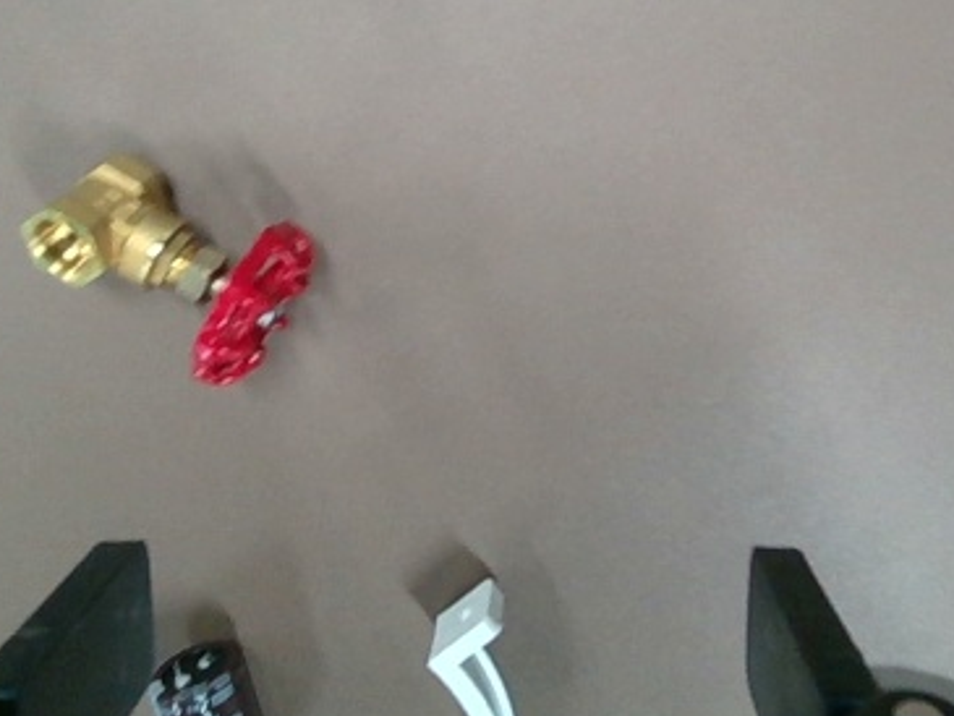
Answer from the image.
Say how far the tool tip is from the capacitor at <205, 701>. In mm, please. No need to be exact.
About 198 mm from the capacitor at <205, 701>.
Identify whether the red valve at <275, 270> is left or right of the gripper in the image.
Confirmed: left.
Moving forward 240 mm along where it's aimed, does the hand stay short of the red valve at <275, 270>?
No.
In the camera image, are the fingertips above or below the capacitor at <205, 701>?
In the camera image, the fingertips are above the capacitor at <205, 701>.
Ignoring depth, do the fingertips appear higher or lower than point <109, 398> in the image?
In the image, the fingertips appear lower than point <109, 398>.
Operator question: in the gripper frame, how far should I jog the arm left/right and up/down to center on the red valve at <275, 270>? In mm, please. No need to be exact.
Go 57 mm to the left and 36 mm up.
